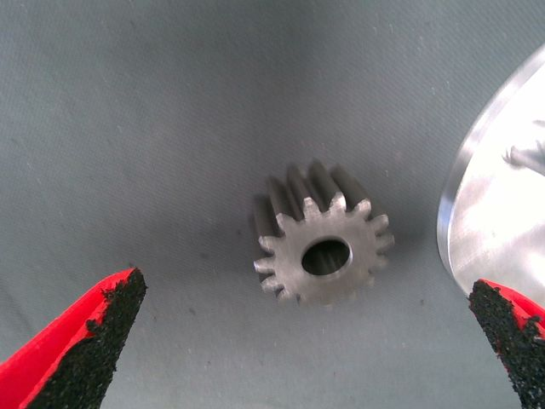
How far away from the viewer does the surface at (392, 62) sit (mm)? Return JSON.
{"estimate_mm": 98}
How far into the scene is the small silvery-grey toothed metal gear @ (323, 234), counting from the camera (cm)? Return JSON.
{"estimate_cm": 9}
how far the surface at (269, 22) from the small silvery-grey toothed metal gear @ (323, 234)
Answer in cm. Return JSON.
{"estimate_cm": 6}
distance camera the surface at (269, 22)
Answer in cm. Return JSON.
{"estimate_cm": 9}
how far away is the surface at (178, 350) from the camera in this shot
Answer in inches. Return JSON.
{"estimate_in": 6}
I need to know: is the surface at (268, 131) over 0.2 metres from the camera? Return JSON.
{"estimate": false}
